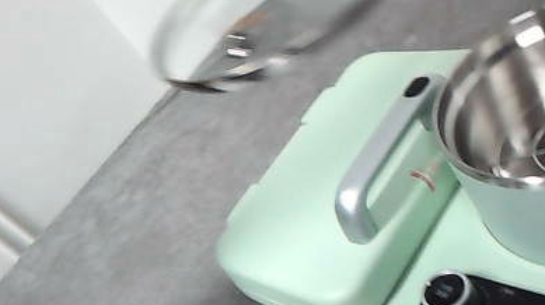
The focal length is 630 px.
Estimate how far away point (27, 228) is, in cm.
155.1
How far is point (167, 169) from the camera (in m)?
0.846
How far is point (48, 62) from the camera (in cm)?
152.6
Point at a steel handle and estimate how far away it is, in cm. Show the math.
Location: (412, 105)
Endpoints: (345, 234), (421, 76)
Size in pixels = sqrt((421 - 345)^2 + (234 - 76)^2) = 175 px
Real size ≈ 12.9 cm
Depth = focal length * real size / size in pixels = 630 * 12.9 / 175 = 46.4 cm
